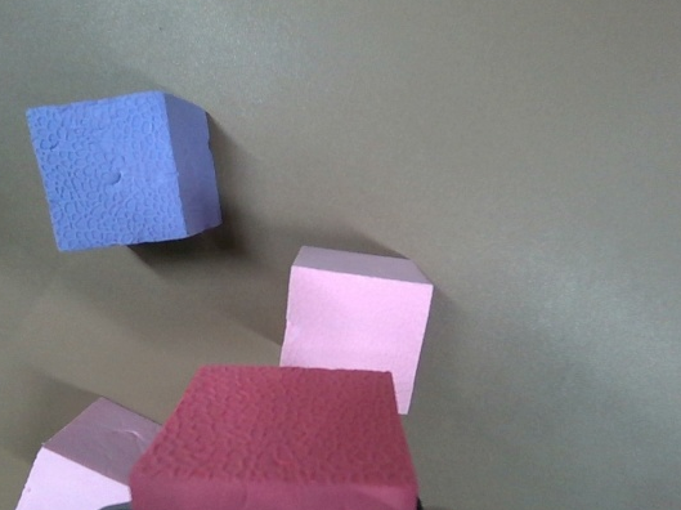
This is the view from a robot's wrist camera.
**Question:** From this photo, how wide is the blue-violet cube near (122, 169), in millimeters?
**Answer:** It measures about 79 millimeters.

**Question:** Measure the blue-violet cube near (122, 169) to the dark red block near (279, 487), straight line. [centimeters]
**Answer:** About 15.8 centimeters apart.

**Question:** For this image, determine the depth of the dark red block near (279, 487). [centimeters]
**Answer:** Estimated at 9.9 centimeters.

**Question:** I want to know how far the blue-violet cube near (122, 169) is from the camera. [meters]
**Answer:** It's roughly 0.204 meters from the lens.

